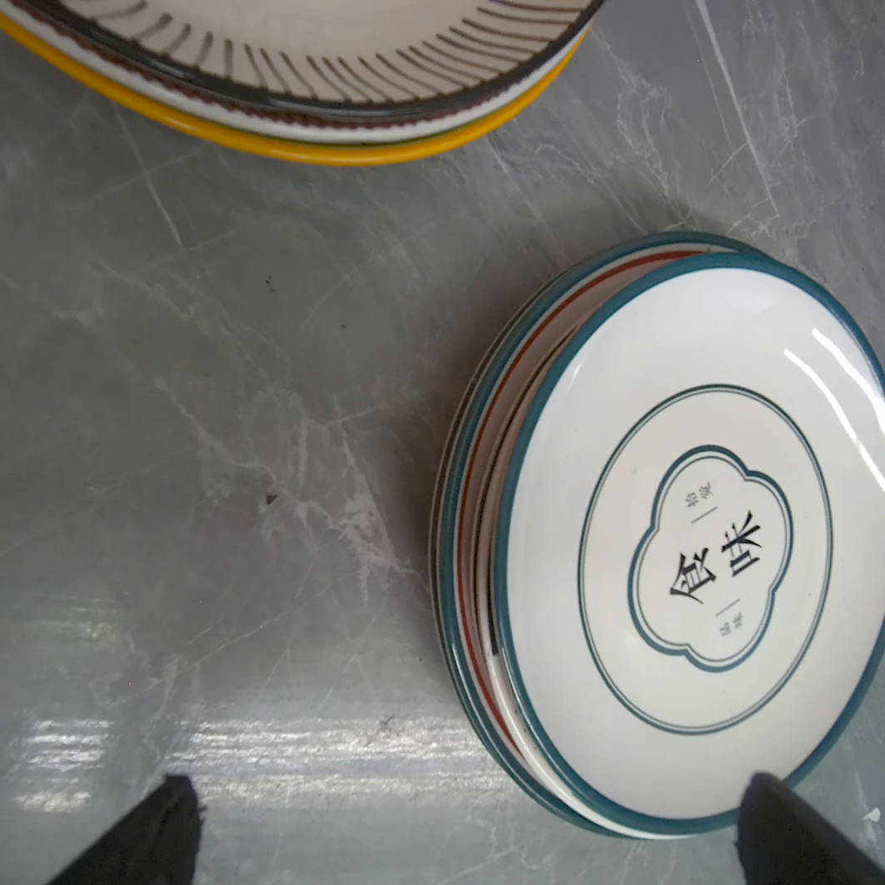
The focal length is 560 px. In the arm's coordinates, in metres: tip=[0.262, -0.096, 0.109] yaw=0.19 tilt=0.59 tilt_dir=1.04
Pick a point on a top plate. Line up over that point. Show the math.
Top plate: pixel (373, 60)
Spot straight below the gripper: (358, 642)
Error right in the picture ≈ -0.004 m
Error up in the picture ≈ 0.148 m
Picture right, in the arm's axes = (cos(yaw), sin(yaw)) = (cos(0.19), sin(0.19)) = (0.982, 0.189)
Picture up, in the arm's axes = (-sin(yaw), cos(yaw)) = (-0.189, 0.982)
Move = error right · picture right + error up · picture up = -0.004 · (0.982, 0.189) + 0.148 · (-0.189, 0.982) = (-0.032, 0.145) m
New position = tip + move = (0.262, -0.096) + (-0.032, 0.145) = (0.230, 0.049) m
Length of the move = √((-0.032)² + 0.145²) = 0.148 m
Lined up already (within 0.02 m)? 0.148 ≥ 0.02, so no
